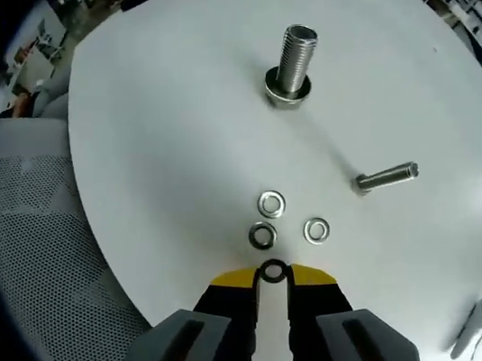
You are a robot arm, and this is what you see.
To grasp the loose washer, what opening width is needed?
=> about 0.7 in
Need the closer of the loose washer and the upright threaded stud to the camera.
=> the upright threaded stud
Next, the distance between the loose washer located at x=270, y=204 and the upright threaded stud located at x=292, y=61.
=> about 3.8 in
